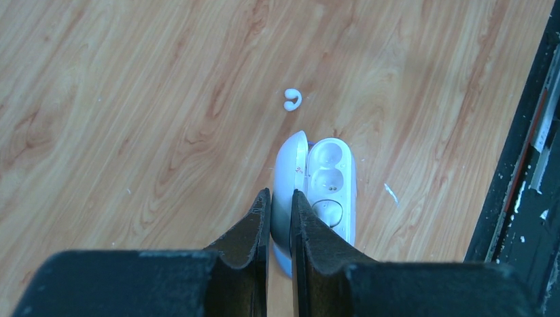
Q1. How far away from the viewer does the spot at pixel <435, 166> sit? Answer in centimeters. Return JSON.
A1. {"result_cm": 36.9}

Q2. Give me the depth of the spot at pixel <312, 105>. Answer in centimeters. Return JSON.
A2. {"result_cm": 38.2}

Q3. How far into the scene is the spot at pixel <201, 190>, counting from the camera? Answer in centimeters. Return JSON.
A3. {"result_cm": 36.4}

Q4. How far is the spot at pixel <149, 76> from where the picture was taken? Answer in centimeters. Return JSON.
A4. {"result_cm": 38.7}

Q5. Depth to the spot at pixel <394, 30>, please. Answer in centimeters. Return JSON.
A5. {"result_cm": 39.9}

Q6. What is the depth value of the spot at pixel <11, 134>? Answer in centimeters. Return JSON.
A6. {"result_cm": 37.3}

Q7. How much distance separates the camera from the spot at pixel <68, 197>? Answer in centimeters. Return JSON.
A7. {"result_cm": 36.1}

